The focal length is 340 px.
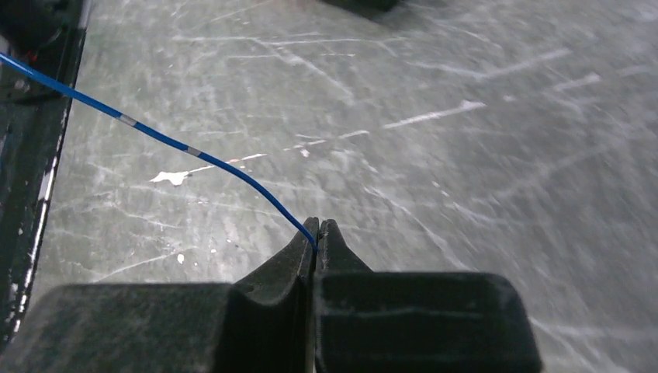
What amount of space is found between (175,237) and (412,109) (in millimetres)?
248

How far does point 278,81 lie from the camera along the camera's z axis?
361 mm

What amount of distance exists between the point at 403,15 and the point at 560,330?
340 mm

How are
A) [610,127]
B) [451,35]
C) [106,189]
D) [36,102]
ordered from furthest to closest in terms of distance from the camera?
[36,102], [451,35], [106,189], [610,127]

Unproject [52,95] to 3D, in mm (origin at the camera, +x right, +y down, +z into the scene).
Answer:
(-326, -103, 383)

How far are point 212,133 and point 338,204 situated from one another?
15.3 centimetres

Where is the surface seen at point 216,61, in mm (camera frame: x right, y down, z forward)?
(-136, -142, 385)

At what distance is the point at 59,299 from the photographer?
0.032 m

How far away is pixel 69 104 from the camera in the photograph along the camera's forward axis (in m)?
0.383

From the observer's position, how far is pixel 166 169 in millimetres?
328

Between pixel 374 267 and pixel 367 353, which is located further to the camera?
pixel 374 267

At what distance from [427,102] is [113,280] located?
0.325m

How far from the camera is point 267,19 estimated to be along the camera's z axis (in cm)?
40.6

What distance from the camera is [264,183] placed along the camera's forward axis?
0.309 meters

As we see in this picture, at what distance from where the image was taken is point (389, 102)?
33.2 cm

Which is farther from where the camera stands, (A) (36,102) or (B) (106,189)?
(A) (36,102)

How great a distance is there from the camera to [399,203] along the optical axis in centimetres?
28.6

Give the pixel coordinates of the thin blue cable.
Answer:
[194,151]
